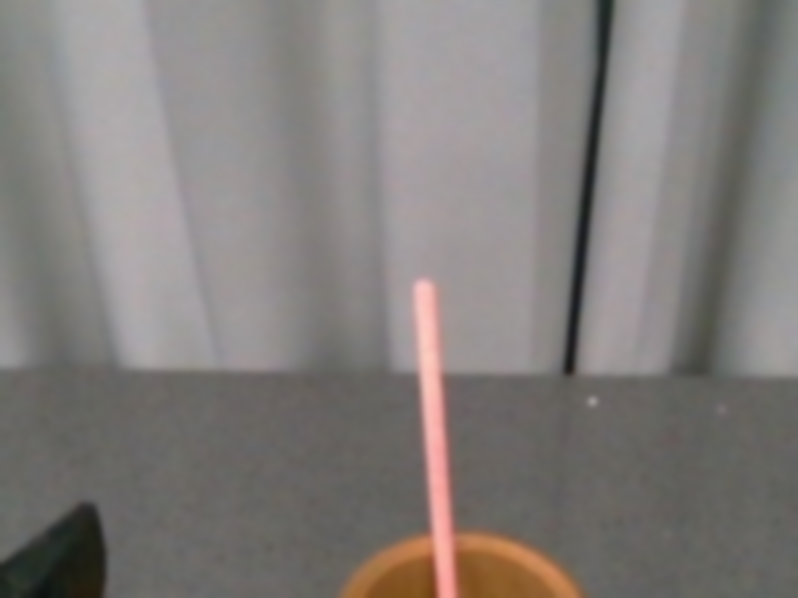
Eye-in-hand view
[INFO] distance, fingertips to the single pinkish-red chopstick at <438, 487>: 20.8 centimetres.
